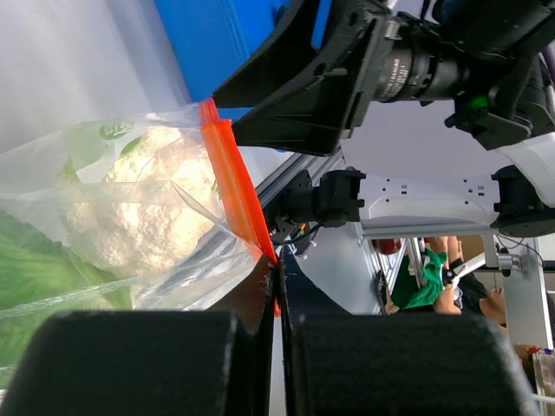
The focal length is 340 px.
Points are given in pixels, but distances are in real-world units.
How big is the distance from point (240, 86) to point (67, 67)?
188 mm

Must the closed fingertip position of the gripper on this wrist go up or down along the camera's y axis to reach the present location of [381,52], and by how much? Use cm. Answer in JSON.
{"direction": "up", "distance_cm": 11.1}

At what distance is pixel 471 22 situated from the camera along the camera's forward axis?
0.735ft

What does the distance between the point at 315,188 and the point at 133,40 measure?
1.108ft

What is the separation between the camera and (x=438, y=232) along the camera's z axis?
0.832m

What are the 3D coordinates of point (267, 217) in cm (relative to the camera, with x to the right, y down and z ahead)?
(-1.9, 1.9, 56.5)

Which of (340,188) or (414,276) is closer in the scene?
(340,188)

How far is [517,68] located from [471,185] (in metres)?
0.273

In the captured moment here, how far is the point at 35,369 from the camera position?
0.030 meters

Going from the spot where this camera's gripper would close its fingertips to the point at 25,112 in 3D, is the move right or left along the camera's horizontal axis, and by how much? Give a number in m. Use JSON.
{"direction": "left", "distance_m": 0.222}

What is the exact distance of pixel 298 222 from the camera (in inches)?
23.61

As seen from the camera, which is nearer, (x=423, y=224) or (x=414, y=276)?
(x=423, y=224)

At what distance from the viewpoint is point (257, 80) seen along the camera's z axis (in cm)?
27.8

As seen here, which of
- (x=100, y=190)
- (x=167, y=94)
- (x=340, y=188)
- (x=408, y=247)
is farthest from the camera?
(x=408, y=247)

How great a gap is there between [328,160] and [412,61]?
566 mm

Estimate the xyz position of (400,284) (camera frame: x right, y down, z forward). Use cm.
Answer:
(53.5, 34.6, 147.2)

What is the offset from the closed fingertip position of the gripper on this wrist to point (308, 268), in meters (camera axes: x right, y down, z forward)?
(0.061, 0.108, 0.530)

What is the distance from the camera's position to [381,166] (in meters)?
0.837

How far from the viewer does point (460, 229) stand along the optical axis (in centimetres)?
80.4

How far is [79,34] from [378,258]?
0.918 meters

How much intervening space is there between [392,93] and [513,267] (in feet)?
3.113

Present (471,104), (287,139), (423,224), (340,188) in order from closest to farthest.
(287,139)
(471,104)
(340,188)
(423,224)

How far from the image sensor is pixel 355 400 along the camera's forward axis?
2.8cm

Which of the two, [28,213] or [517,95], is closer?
[28,213]

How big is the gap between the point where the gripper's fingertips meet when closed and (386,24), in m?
0.145

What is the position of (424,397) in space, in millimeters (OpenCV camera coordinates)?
(12, 16, 28)

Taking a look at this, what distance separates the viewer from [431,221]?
839 millimetres
